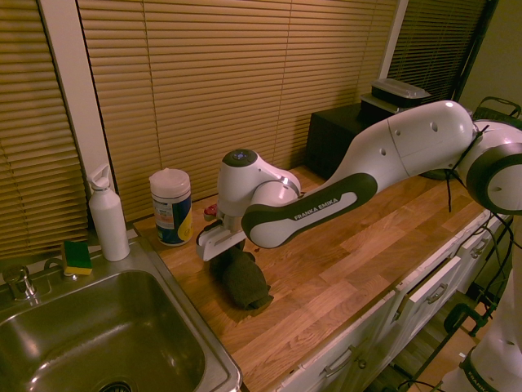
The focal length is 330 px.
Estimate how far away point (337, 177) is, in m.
0.553
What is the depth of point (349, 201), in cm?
55.3
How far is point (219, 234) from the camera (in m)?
0.738
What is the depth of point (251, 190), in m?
0.674
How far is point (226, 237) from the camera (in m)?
0.767
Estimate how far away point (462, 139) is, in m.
0.496
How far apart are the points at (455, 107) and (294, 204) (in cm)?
29.1
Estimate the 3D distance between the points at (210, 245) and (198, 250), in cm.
3.9
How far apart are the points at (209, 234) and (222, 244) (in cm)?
5.7
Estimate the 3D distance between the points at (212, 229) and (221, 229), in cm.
2.2
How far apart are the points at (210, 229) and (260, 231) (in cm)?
17.2
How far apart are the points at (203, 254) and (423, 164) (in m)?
0.484
